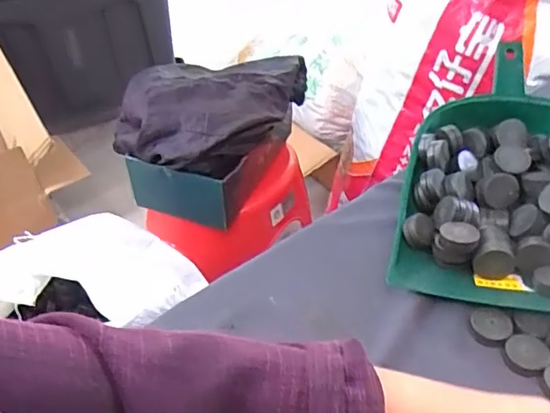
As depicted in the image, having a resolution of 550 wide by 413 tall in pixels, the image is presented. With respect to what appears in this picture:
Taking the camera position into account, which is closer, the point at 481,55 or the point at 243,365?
the point at 243,365

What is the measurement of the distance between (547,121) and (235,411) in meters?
0.462

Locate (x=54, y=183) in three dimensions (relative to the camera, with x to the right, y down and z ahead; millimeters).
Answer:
(-516, -55, 1231)

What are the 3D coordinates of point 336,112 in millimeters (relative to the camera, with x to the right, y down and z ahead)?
(145, -222, 1306)

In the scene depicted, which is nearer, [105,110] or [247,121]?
[247,121]

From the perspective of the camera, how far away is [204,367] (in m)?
0.293

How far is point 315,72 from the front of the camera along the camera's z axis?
1336 mm

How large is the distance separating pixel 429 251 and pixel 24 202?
3.194 ft

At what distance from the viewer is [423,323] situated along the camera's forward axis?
472mm

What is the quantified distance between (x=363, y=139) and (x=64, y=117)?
3.188ft

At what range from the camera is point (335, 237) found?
555 mm

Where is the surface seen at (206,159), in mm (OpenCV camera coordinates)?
(-105, -71, 821)

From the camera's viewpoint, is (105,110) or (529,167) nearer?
(529,167)

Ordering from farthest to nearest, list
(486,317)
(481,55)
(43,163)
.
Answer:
(43,163) → (481,55) → (486,317)

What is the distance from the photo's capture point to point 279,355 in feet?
1.019

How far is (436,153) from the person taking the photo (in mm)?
545

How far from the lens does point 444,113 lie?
0.576 meters

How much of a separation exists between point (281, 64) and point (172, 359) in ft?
2.567

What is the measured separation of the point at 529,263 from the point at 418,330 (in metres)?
0.113

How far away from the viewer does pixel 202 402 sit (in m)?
0.284

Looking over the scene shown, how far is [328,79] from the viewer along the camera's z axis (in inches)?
52.58

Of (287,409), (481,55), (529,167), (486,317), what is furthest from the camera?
(481,55)
